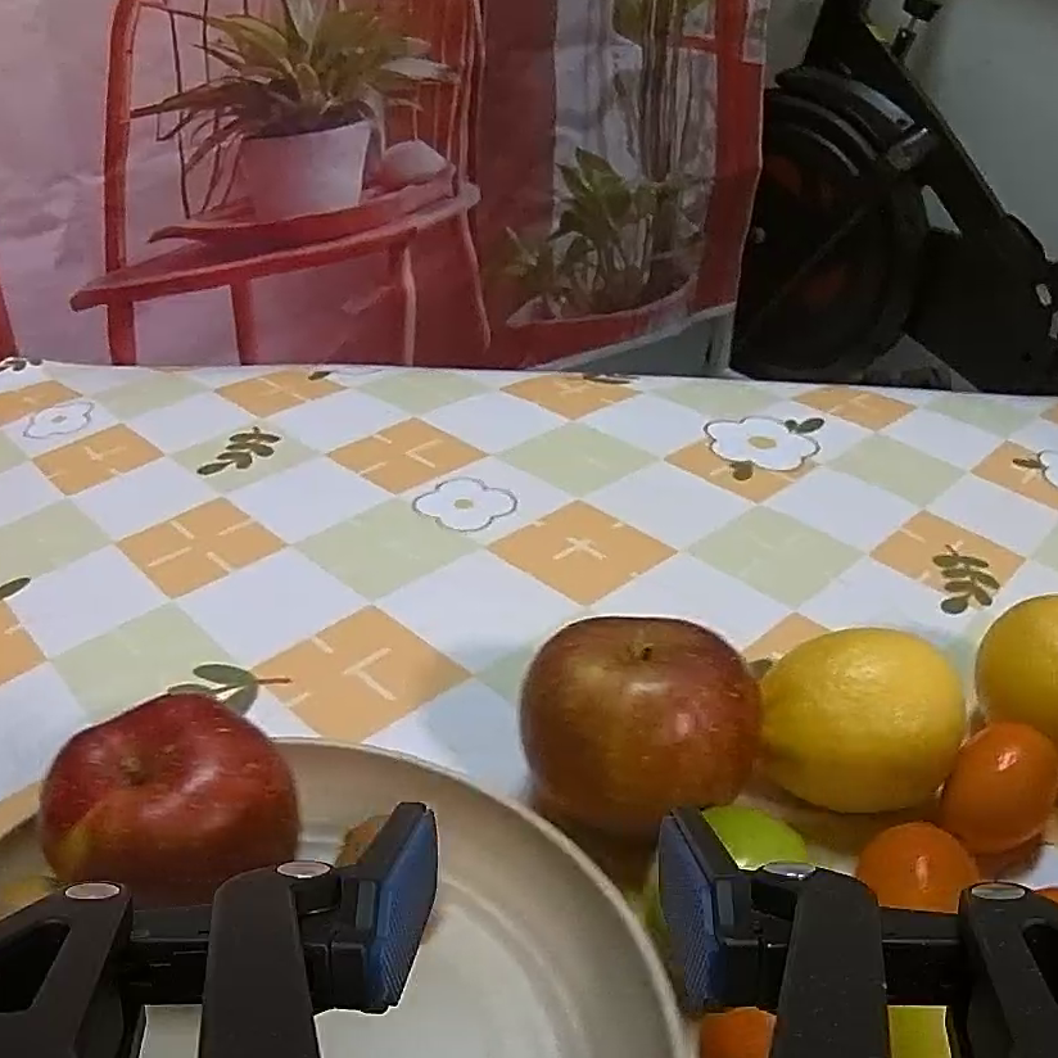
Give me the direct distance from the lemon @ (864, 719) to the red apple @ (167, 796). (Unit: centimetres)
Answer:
18.4 cm
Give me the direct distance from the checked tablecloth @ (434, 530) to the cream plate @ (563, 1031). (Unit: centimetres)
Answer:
23.0 cm
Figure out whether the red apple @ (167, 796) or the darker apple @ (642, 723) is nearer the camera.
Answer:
the red apple
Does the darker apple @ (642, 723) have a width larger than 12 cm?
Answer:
no
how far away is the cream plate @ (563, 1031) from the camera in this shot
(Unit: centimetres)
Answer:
21.8 cm
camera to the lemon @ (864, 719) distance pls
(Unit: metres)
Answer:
0.257 m
